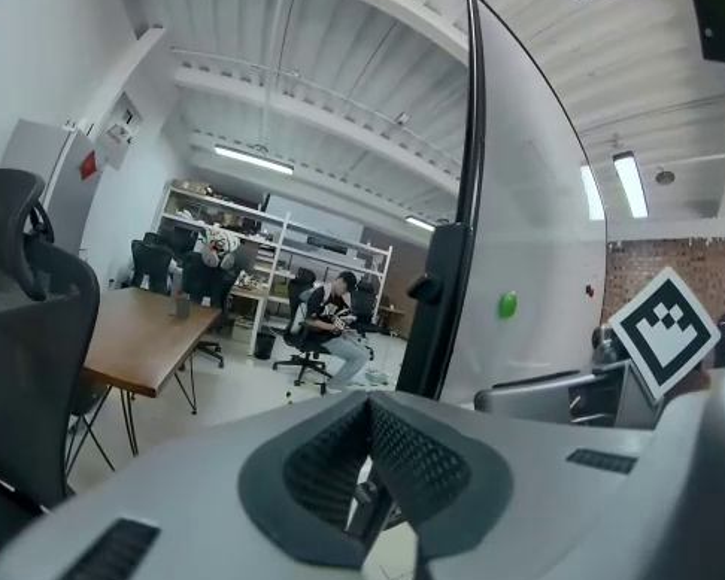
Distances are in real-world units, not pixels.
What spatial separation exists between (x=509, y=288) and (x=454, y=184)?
3.43 m

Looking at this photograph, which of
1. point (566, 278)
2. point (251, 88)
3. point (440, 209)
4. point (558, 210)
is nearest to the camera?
point (558, 210)

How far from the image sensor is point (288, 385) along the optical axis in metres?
2.21

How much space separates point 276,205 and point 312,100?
2.48 meters

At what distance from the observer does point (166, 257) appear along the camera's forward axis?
84.97 inches

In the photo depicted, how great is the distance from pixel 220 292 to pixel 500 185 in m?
2.29

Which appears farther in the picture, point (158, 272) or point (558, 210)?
point (158, 272)

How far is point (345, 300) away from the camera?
2.48 meters

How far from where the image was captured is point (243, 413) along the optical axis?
5.094ft

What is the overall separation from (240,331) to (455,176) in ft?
12.53

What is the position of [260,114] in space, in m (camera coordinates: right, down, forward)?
(-1.398, -2.357, 2.383)

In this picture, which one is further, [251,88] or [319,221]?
[319,221]

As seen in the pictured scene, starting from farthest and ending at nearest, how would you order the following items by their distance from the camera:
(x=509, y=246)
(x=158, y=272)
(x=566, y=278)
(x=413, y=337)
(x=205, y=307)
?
(x=158, y=272)
(x=205, y=307)
(x=566, y=278)
(x=509, y=246)
(x=413, y=337)

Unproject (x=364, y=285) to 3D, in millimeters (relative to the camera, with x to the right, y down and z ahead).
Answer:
(41, -82, 4146)

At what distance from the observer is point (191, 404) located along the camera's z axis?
1345 mm

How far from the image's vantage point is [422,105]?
182.6 centimetres

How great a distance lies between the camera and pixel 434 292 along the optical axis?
0.593ft

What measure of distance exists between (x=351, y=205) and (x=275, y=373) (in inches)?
132.78

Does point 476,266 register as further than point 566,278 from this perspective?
No

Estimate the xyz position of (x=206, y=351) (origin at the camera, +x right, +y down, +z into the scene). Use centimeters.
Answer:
(-164.1, 66.4, 208.5)

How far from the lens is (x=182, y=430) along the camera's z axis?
1.12m

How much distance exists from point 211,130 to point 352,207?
2955mm

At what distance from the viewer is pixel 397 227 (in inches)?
183.11
